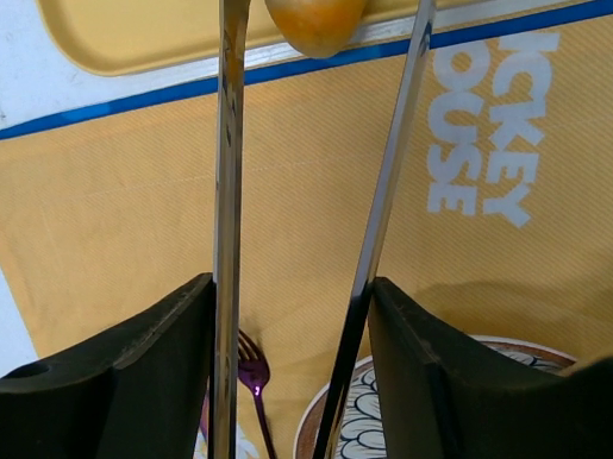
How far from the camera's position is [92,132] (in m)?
0.270

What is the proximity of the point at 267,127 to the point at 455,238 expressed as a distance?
11.6cm

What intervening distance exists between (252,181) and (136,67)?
3.38 inches

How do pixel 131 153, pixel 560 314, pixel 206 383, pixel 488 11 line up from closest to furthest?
pixel 206 383 < pixel 488 11 < pixel 560 314 < pixel 131 153

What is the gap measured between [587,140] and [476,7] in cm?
8.1

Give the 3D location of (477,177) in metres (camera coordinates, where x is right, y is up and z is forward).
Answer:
(0.086, 0.026, 0.233)

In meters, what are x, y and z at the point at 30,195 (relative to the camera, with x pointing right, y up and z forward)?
(-0.176, 0.022, 0.295)

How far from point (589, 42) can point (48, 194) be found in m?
0.307

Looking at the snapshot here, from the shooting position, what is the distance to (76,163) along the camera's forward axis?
27.9cm

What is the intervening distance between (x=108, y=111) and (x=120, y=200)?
0.174 ft

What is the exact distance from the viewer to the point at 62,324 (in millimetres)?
329

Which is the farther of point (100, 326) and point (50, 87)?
point (100, 326)

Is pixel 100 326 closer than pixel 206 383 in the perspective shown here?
No

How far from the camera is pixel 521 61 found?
210mm

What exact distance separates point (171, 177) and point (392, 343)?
0.643ft

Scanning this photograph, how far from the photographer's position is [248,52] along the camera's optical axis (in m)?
0.236

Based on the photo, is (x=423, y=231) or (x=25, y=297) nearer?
(x=423, y=231)

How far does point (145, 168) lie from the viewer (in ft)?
0.889

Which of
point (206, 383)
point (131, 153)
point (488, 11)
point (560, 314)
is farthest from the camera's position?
point (131, 153)

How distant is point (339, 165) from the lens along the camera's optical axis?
0.246 meters

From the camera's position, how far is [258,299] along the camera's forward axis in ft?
0.938

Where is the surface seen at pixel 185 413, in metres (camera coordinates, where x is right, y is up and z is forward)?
(-0.030, -0.045, 0.113)

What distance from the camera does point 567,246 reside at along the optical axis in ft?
0.772
